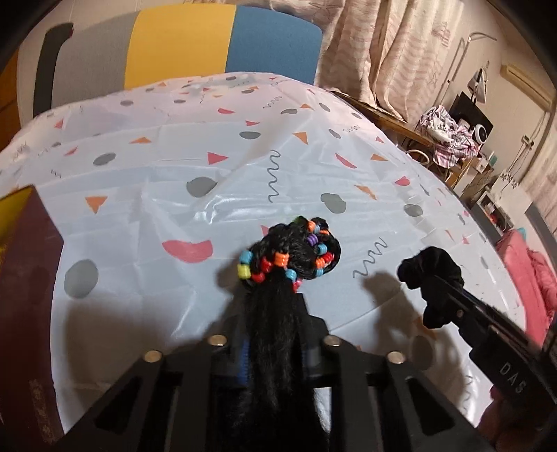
The surface at (164,369) lies at roughly 6.0 cm from the camera.
From where the picture was taken, the surface at (327,83) is about 85.9 cm away.
Between the surface at (352,182) and the surface at (143,374), the one that lies farther from the camera is the surface at (352,182).
For the surface at (352,80) versus the surface at (152,115), the deeper object is the surface at (352,80).
